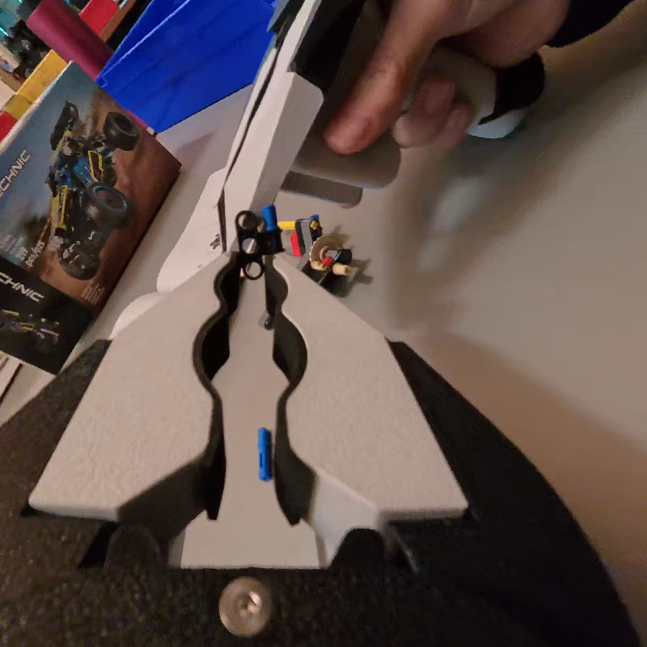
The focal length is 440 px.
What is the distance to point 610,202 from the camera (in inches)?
7.25

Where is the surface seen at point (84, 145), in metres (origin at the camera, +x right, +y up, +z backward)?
(-0.225, 0.166, -0.370)

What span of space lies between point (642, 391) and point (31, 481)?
0.16 m

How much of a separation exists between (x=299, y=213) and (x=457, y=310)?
14.0 centimetres

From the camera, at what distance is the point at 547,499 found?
0.242ft

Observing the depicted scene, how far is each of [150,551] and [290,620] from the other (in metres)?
0.02

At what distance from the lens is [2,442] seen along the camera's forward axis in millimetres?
66

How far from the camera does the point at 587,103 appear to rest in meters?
0.21

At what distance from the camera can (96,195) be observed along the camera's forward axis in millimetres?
381

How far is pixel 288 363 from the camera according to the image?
0.346 ft

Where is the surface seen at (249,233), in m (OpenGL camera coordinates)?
(-0.026, 0.030, -0.144)

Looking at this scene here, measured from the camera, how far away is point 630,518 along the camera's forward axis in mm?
136

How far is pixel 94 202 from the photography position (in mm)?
380

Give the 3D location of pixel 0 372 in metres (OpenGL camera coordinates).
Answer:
(-0.380, -0.058, -0.459)

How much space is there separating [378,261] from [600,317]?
0.320ft

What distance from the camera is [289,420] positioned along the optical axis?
79 mm
